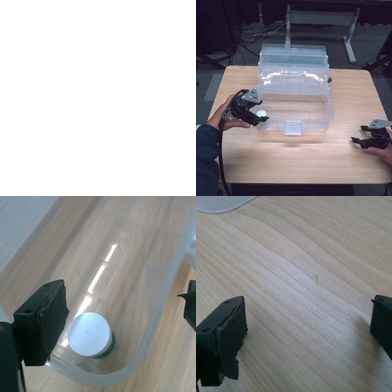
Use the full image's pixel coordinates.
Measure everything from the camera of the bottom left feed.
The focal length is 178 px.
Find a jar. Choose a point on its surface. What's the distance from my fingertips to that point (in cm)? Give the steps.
Where the fingertips would meet: pixel (128, 297), depth ~ 11.2 cm
Jar: pixel (90, 335), depth ~ 16.3 cm
Ahead = object depth - fingertip depth = 16.3 - 11.2 = 5.1 cm
Right of the fingertips ~ -3.0 cm
Down from the fingertips ~ 3.6 cm
Distance = sqrt(ahead**2 + right**2 + down**2) = sqrt(5.1**2 + (-3.0)**2 + 3.6**2) = 6.9 cm
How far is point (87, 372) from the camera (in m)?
0.204
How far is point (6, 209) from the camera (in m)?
0.326
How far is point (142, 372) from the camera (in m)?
0.198
